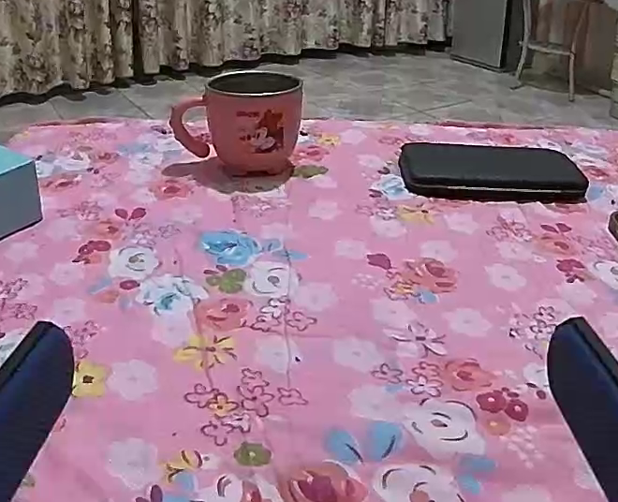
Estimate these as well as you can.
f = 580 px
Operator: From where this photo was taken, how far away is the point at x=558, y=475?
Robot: About 21.0 centimetres
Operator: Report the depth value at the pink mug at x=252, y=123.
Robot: About 42.8 centimetres
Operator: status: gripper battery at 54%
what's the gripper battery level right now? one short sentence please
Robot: the gripper battery is at 54%.
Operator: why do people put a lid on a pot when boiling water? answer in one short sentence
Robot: it keeps the heat in so the water boils faster.
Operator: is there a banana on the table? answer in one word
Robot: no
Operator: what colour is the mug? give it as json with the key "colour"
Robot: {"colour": "pink"}
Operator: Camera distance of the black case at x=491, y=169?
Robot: About 44.9 centimetres
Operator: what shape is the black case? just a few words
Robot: a long rounded rectangle
